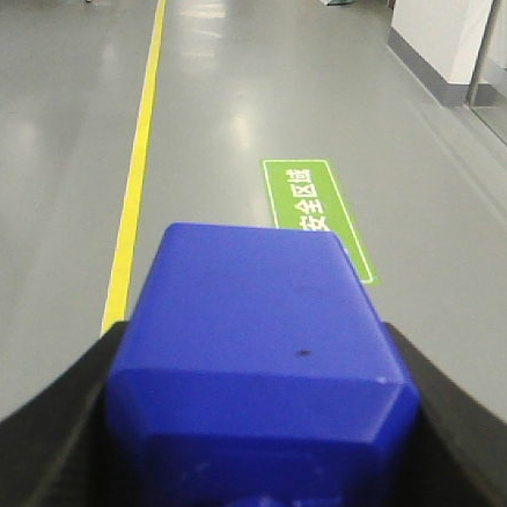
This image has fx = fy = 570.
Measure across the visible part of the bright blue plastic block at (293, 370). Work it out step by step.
Real span ≈ 4.6 cm
Endpoints: (110, 370), (406, 370)
Apparent span = 406 − 110 = 296 px
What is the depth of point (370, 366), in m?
0.091
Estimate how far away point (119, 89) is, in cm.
277.1
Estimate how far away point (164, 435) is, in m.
0.080
